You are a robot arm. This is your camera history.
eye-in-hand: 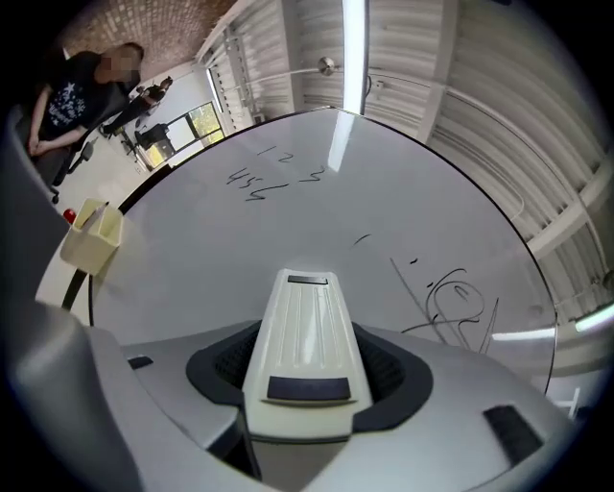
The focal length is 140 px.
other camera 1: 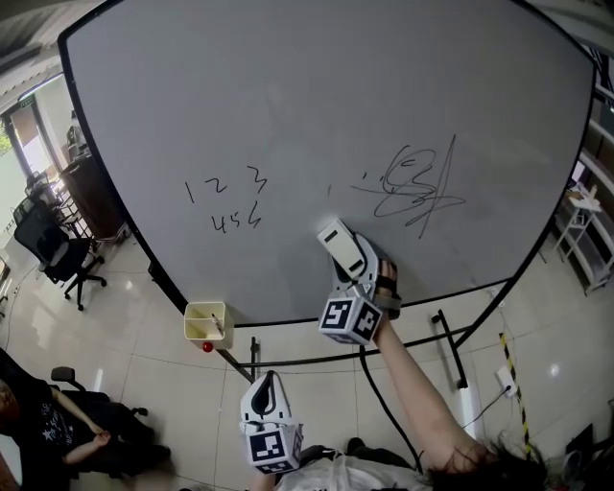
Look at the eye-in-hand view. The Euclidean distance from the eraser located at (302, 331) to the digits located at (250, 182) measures 21 centimeters.
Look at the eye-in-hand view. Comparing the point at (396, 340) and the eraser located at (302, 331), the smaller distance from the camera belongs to the eraser located at (302, 331).
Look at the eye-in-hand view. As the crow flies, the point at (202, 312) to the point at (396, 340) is 19 centimeters.
